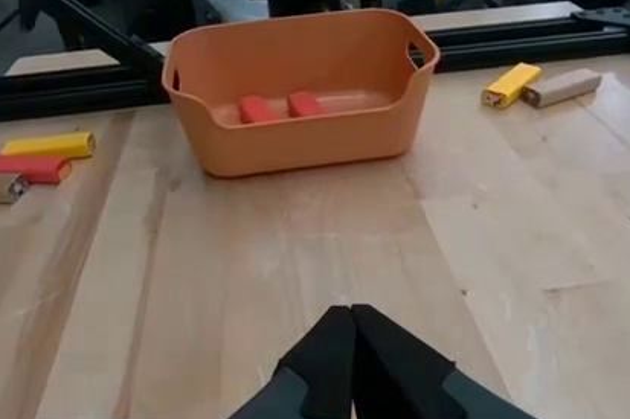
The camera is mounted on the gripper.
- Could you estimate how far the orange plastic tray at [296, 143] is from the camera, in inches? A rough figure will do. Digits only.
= 14
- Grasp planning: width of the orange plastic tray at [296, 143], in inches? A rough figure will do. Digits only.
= 7
